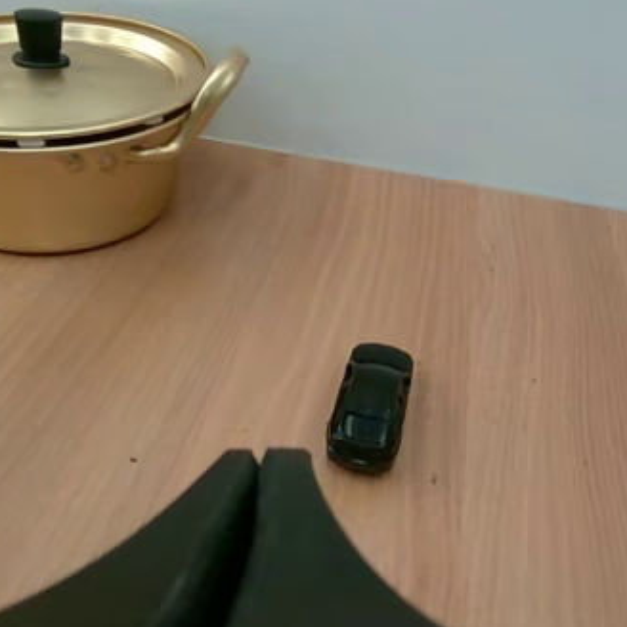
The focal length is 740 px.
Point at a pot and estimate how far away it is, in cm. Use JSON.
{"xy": [39, 127], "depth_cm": 32.2}
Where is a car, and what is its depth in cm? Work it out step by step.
Pixel: (371, 408)
Edges: (336, 399), (404, 417)
Apparent size = sqrt((404 - 336)**2 + (417 - 399)**2) = 70 px
True size ~ 2.7 cm
Depth = focal length * true size / apparent size = 740 * 2.7 / 70 = 28.5 cm
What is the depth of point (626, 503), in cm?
28.3
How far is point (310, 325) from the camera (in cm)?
34.9
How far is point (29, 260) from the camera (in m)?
0.367
